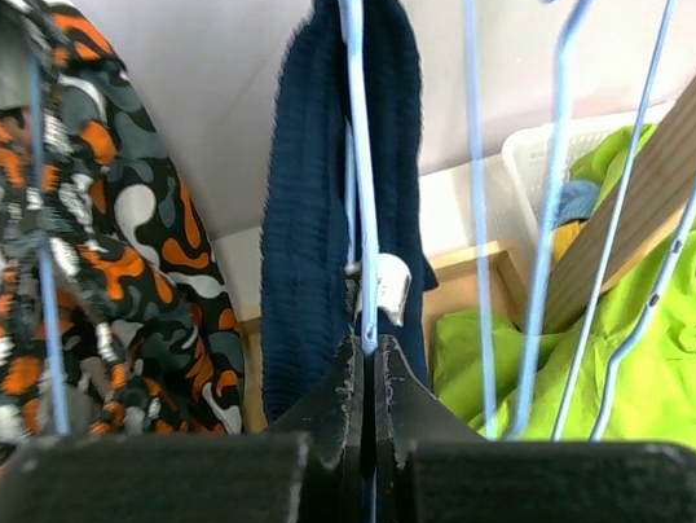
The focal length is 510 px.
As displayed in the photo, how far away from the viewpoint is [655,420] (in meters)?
0.388

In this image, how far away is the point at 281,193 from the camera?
17.8cm

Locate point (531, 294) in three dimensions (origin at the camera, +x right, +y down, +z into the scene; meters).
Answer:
(0.202, 0.036, 0.547)

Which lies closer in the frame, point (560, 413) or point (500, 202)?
point (560, 413)

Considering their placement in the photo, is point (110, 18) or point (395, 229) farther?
point (110, 18)

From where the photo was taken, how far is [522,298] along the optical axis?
0.577 meters

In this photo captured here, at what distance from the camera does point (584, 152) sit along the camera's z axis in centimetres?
69.0

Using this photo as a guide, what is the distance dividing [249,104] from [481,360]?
0.343 meters

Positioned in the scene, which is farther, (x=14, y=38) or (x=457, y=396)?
(x=457, y=396)

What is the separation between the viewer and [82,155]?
0.893ft

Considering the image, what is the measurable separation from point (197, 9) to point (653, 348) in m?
0.451

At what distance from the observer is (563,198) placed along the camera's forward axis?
0.573 metres

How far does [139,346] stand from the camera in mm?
320

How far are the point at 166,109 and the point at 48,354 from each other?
317mm

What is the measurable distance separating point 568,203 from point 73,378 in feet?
1.656

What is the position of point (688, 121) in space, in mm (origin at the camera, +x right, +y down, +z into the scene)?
(189, -78, 271)

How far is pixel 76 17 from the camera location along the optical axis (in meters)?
0.288
